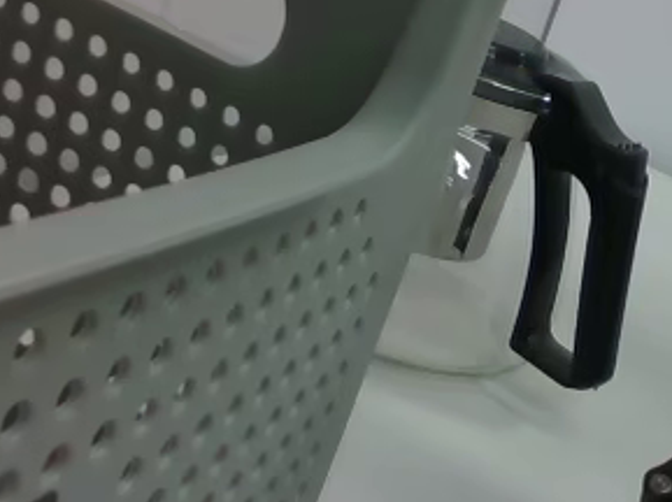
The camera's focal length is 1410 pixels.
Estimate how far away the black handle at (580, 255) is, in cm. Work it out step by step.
True size ~ 10.8 cm
Edge pixels: (568, 386), (596, 88)
Size in pixels = sqrt((596 - 568)**2 + (386 - 88)**2) = 299 px
Distance = focal length * true size / size in pixels = 1410 * 10.8 / 299 = 50.9 cm
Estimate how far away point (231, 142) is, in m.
0.341
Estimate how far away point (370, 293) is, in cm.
28.2
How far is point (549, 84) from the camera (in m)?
0.499
